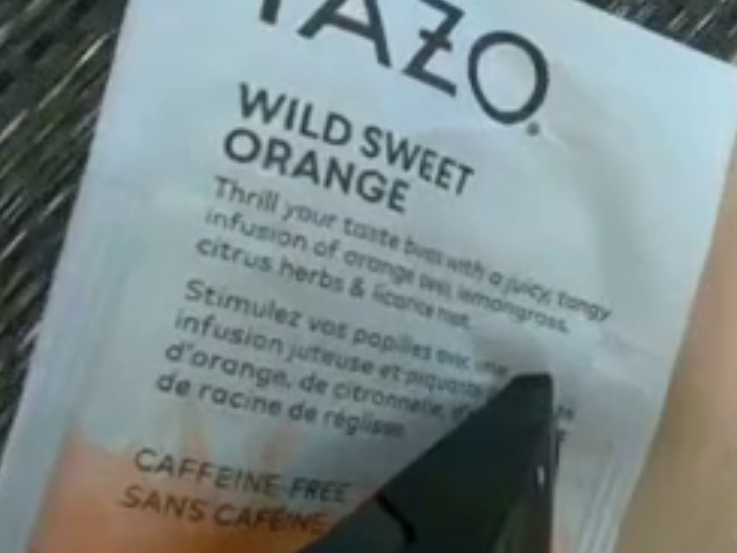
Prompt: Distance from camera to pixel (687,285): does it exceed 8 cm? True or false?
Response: true

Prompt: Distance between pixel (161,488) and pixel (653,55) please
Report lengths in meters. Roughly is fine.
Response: 0.07 m

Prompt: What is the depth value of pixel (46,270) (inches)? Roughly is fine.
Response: 4 in

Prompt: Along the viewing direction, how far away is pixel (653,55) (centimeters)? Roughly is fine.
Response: 10 cm

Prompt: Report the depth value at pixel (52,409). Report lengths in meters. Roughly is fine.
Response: 0.09 m

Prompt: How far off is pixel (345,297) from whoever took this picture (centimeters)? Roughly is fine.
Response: 10 cm

